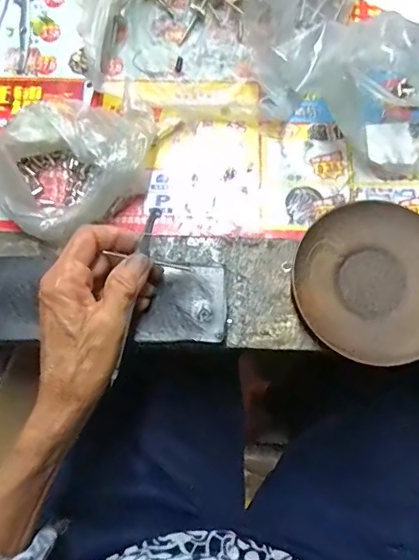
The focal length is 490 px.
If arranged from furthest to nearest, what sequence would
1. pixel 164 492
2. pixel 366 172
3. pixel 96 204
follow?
pixel 164 492, pixel 366 172, pixel 96 204

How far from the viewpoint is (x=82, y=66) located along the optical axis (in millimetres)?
402

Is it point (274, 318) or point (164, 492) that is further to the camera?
point (164, 492)

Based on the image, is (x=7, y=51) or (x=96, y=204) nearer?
(x=96, y=204)

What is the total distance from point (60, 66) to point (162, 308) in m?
0.23

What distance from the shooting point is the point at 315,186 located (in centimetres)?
37.8

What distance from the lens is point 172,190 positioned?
37.7 cm

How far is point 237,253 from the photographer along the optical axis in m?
0.37

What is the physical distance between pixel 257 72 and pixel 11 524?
353 mm

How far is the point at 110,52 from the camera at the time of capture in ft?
1.30

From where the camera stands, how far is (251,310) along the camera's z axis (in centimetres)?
35.6

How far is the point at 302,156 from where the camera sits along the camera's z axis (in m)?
0.38

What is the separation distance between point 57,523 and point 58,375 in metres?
0.19

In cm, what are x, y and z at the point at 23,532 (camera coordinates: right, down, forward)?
(-11.5, 15.6, 30.2)

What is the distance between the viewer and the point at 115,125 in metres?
0.35

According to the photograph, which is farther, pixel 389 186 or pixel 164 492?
pixel 164 492

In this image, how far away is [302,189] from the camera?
37.8cm

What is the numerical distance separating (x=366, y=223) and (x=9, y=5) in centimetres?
35.3

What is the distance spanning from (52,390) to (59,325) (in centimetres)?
3.7

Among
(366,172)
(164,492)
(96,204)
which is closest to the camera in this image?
(96,204)

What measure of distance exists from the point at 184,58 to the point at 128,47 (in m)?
0.05

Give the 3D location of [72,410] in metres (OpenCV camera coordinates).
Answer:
(-0.078, 0.074, 0.278)

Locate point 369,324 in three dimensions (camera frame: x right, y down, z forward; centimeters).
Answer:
(11.3, 3.2, 34.8)
